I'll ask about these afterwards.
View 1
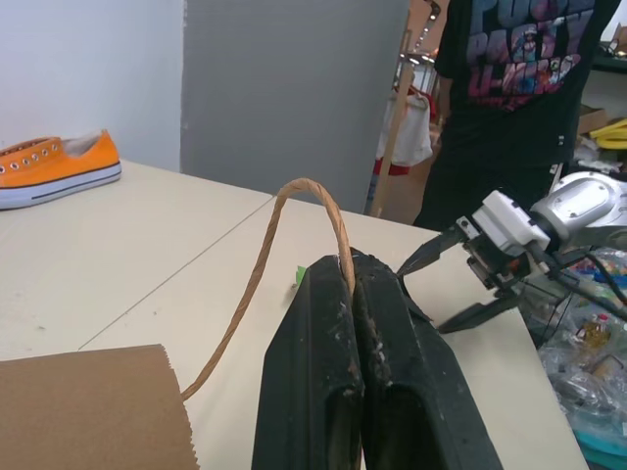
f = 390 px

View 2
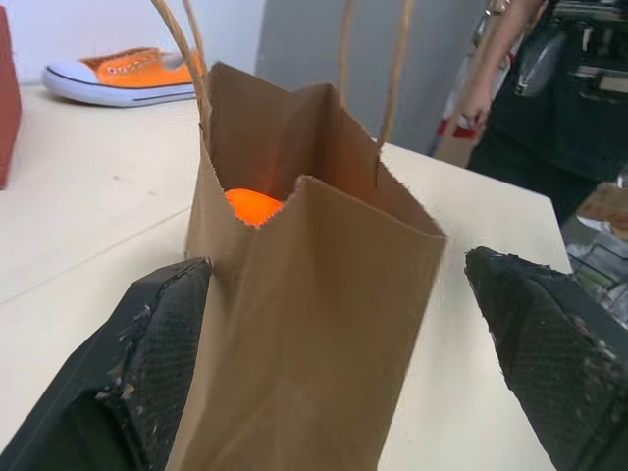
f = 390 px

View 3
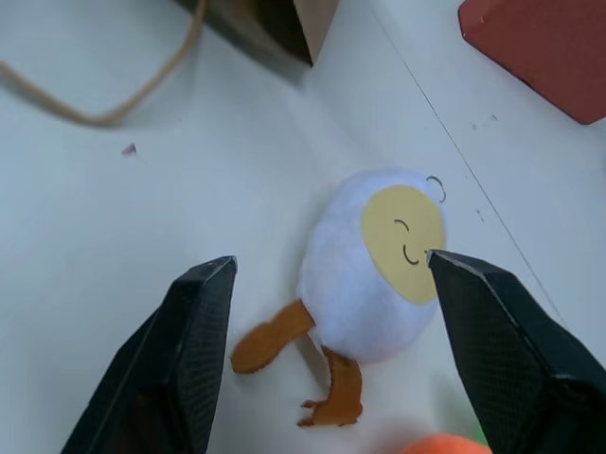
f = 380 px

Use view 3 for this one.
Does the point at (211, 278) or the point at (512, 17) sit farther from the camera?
The point at (512, 17).

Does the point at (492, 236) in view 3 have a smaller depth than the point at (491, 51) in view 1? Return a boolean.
True

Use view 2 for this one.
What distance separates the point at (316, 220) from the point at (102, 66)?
56.1 cm.

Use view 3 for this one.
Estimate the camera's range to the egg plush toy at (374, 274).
13.6 cm.

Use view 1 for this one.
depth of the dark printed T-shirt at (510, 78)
86.1 cm.

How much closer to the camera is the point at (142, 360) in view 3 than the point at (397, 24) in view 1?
90.0 cm.

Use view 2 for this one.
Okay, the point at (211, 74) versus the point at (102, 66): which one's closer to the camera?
The point at (211, 74).

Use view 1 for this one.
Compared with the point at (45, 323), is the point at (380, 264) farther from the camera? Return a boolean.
False

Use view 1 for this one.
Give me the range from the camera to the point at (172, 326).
33.4 cm.

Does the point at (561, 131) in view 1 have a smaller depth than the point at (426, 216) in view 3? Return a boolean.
False

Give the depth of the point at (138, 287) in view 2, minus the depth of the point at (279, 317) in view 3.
-7.1 cm.

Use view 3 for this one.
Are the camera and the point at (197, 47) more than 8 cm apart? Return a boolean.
True

